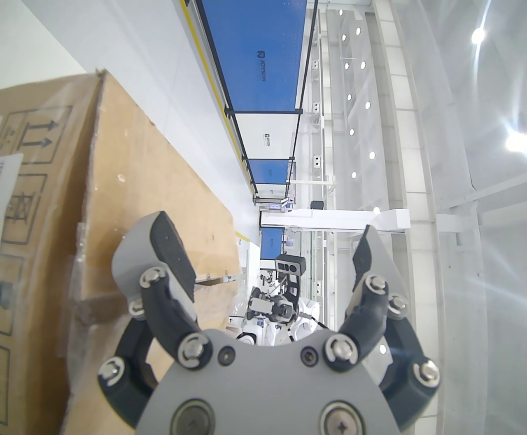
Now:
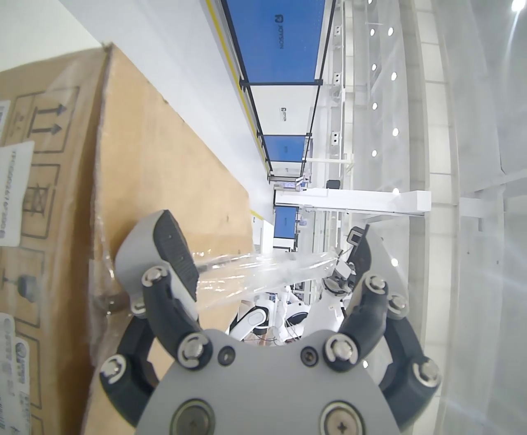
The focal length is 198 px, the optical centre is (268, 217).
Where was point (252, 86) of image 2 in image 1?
[236, 114]
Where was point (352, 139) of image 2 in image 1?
[332, 162]
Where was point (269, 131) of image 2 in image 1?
[254, 155]
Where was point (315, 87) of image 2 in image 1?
[296, 115]
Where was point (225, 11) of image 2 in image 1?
[210, 46]
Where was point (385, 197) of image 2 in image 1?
[367, 216]
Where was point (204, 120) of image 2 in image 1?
[190, 144]
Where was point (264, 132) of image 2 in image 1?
[249, 156]
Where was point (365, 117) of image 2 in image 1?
[343, 142]
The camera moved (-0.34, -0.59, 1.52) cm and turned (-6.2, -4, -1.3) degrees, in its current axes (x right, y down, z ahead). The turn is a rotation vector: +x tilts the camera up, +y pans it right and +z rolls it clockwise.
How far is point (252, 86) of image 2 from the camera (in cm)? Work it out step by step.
In image 1: (236, 114)
Lens distortion: small
With the camera's turn undone = (236, 114) rotated by (6.2, 4, 1.3) degrees = (251, 86)
Disparity in x = 251 - 252 = -1 px, too small to triangulate
Estimated depth ~ 286.0 cm
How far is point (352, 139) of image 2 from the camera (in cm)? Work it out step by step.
In image 1: (332, 162)
Lens distortion: small
With the camera's turn undone = (332, 162) rotated by (6.2, 4, 1.3) degrees = (352, 138)
Disparity in y = 138 - 139 = -1 px, too small to triangulate
Estimated depth ~ 754.0 cm
